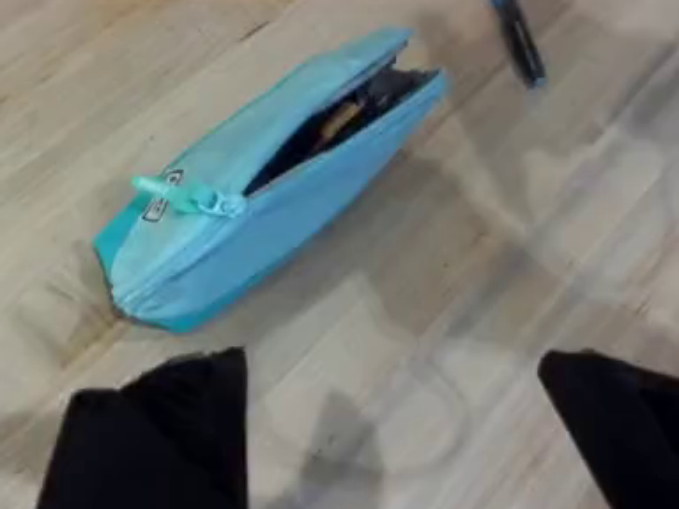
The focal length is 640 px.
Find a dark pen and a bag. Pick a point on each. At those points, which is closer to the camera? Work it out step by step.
Dark pen: at (515, 30), depth ≈ 49.0 cm
Bag: at (260, 184), depth ≈ 32.3 cm
Comparison: 32.3 < 49.0
Closer to the camera: bag
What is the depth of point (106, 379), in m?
0.36
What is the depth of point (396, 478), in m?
0.40
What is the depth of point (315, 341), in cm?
40.3
